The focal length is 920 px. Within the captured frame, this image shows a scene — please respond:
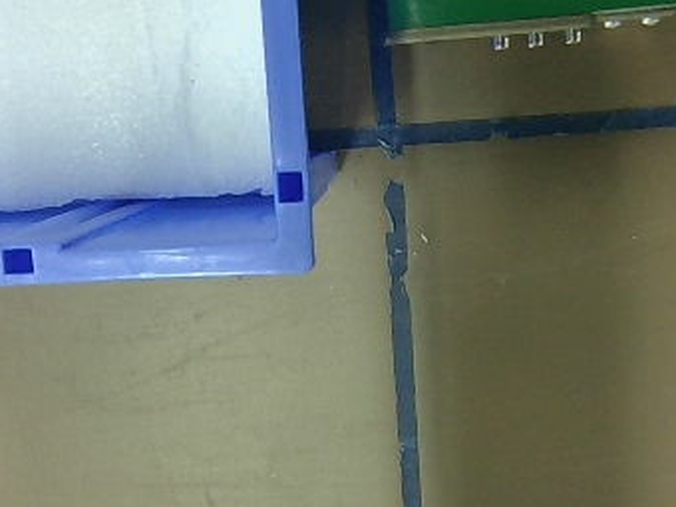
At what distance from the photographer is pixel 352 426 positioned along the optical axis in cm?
46.8

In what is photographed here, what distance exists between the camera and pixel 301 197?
31.1cm

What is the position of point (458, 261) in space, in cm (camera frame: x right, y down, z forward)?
(5.9, 0.4, 45.1)

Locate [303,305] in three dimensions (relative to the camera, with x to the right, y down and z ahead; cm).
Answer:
(-1.7, 2.6, 45.9)

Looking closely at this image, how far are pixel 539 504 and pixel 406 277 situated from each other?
138mm

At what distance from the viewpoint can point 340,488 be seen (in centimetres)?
47.3

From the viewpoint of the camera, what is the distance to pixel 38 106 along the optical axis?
41.7 cm

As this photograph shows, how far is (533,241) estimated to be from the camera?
1.466 feet

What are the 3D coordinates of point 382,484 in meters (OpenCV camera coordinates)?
(0.023, 0.119, 0.471)

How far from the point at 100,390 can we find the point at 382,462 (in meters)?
0.149

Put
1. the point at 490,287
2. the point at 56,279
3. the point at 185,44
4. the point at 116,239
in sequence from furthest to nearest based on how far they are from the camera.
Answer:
the point at 490,287, the point at 185,44, the point at 116,239, the point at 56,279

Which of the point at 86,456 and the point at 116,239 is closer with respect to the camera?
the point at 116,239

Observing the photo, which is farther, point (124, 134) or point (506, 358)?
point (506, 358)

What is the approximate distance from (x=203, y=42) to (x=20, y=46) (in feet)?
0.265

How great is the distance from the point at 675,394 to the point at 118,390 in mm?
281

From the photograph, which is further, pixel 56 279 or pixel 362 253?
pixel 362 253

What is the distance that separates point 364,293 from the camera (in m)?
0.456

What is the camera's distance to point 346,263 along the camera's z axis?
0.454m

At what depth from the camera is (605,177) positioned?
0.440m

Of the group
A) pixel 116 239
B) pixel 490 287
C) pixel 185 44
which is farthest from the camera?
pixel 490 287

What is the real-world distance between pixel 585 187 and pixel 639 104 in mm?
46

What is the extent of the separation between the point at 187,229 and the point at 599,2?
180 millimetres

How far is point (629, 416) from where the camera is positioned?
458mm
